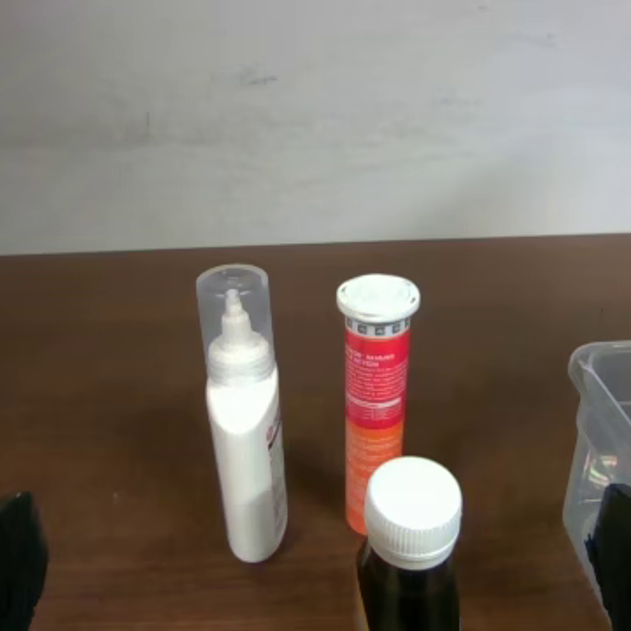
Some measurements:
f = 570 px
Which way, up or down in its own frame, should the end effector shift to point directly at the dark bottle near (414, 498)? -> Down
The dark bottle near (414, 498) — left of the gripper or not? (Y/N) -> N
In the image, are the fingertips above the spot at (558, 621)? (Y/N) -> Y
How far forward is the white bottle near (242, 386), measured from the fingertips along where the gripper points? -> 13.4cm
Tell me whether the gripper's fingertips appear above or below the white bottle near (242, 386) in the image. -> Below
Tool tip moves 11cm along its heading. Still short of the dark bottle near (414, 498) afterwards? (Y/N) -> N
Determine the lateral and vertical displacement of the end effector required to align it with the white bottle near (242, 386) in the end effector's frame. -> Left: 3.4cm, then down: 6.1cm
